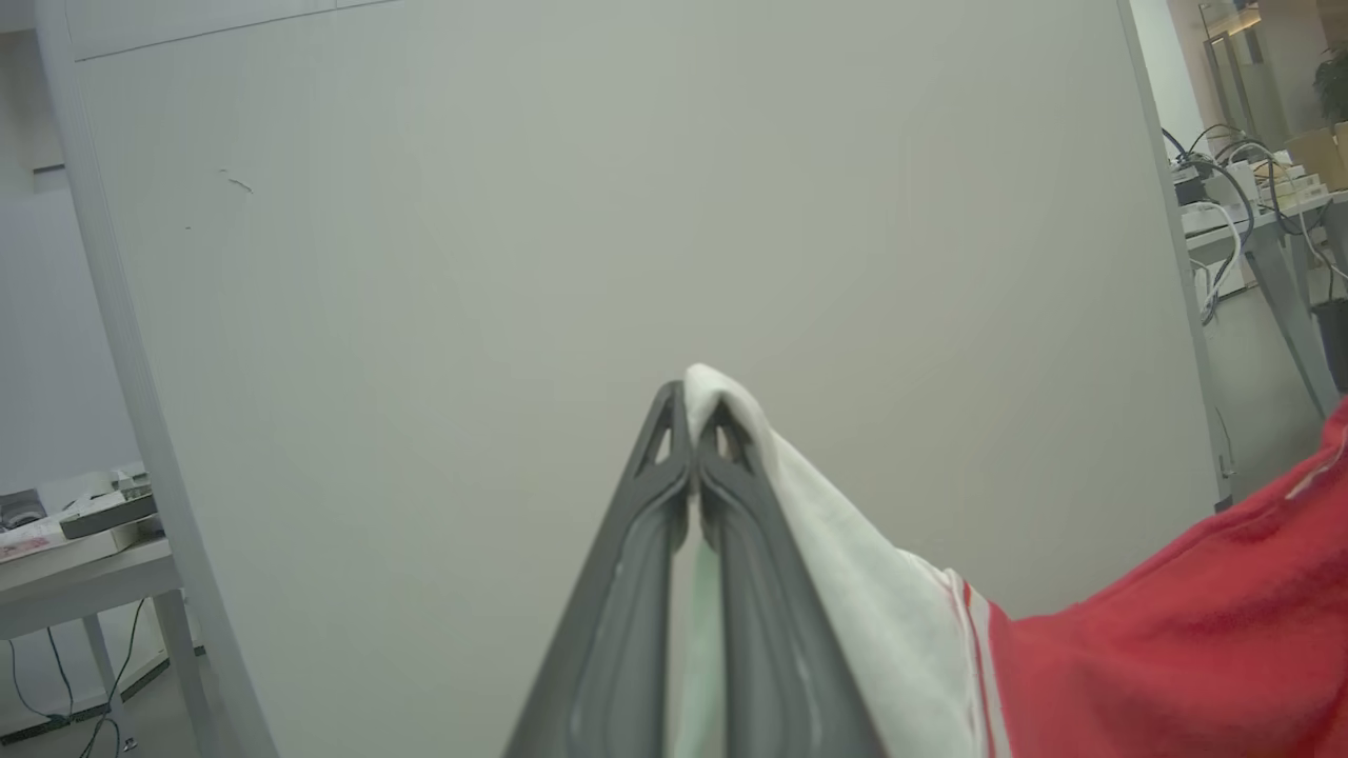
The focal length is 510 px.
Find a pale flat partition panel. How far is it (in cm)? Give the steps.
Position in the image: (632, 210)
Endpoints: (125, 378), (1200, 378)
Size in the image = 1200 - 125 = 1075 px
Real size ≈ 123.7 cm
Distance = focal length * real size / size in the image = 510 * 123.7 / 1075 = 58.7 cm
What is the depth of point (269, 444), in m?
0.483
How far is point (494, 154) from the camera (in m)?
0.519
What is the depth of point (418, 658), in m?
0.498
